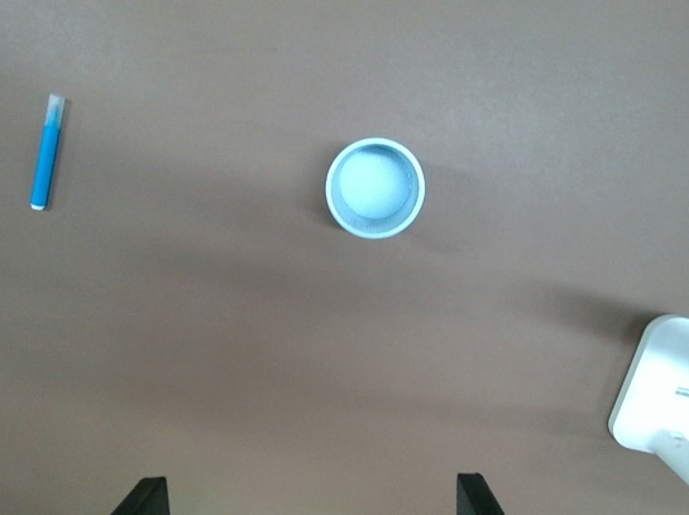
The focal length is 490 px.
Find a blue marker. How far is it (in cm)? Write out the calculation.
Pixel: (48, 145)
Opposite edges: (38, 208), (57, 96)
Size in pixels = √((57 − 38)² + (208 − 96)²) = 114 px
True size ≈ 12.9 cm
Distance = focal length × true size ÷ size in pixels = 490 × 12.9 ÷ 114 = 55.4 cm
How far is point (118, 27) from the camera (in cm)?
51.3
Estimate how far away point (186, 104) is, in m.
0.53
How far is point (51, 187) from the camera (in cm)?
57.0
